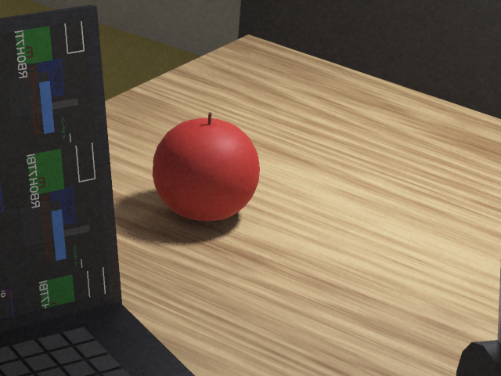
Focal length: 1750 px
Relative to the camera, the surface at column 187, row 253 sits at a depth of one hundred thirty-three centimetres.
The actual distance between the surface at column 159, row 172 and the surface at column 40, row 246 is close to eighteen centimetres.
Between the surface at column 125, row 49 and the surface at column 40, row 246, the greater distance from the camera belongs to the surface at column 125, row 49.
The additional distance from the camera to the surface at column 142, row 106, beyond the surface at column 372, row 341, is thirty-three centimetres.
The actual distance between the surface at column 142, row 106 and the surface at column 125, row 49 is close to two hundred twenty centimetres.
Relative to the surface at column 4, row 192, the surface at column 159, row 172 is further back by eighteen centimetres.
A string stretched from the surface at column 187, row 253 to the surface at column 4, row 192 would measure twenty centimetres.
